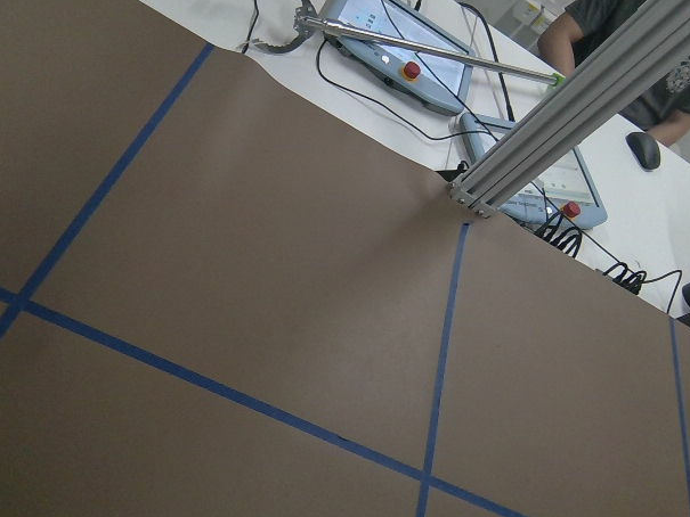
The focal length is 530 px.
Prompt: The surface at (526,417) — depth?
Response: Roughly 61.3 centimeters.

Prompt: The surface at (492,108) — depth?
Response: Roughly 108.0 centimeters.

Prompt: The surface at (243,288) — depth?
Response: Roughly 52.8 centimeters.

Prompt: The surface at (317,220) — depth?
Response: Roughly 61.1 centimeters.

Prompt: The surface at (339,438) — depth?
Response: Roughly 49.9 centimeters.

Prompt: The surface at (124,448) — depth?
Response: Roughly 41.7 centimeters.

